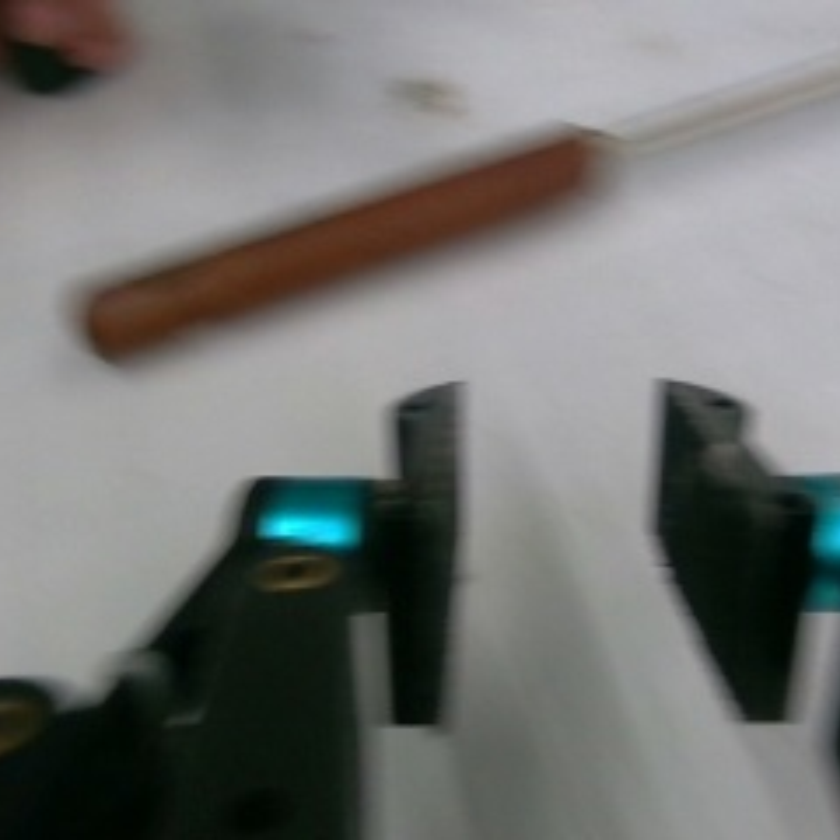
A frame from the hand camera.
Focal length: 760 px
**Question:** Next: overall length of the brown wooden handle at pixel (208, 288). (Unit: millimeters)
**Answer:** Around 123 mm long.

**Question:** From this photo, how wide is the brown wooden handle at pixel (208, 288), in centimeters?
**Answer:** My estimate is 1.5 cm.

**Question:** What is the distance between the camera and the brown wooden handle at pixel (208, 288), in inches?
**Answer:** The depth is 6.7 in.

